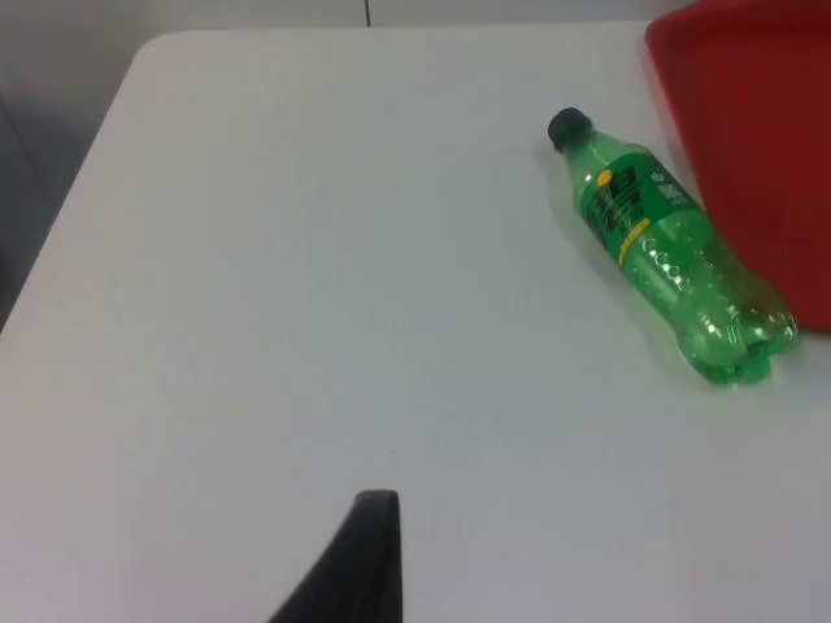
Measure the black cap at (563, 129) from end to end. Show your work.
True size ≈ 2.9 cm
Endpoints: (551, 139), (584, 114)
Size in pixels = sqrt((584 - 551)^2 + (139 - 114)^2) = 41 px
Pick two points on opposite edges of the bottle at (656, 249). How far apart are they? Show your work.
True size ≈ 5.9 cm
Endpoints: (627, 275), (702, 209)
Size in pixels = sqrt((702 - 627)^2 + (275 - 209)^2) = 100 px
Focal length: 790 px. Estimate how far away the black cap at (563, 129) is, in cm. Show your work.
Distance from the camera = focal length * true size / size in pixels = 790 * 2.9 / 41 = 55.9 cm
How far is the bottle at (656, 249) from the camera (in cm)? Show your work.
Distance from the camera = focal length * true size / size in pixels = 790 * 5.9 / 100 = 46.6 cm
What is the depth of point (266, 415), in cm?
47.3
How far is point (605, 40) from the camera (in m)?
0.713
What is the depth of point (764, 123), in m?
0.621
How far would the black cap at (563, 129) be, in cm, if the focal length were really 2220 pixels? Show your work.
Distance from the camera = focal length * true size / size in pixels = 2220 * 2.9 / 41 = 157.0 cm
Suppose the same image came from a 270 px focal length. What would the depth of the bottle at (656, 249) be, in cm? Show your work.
Distance from the camera = focal length * true size / size in pixels = 270 * 5.9 / 100 = 15.9 cm
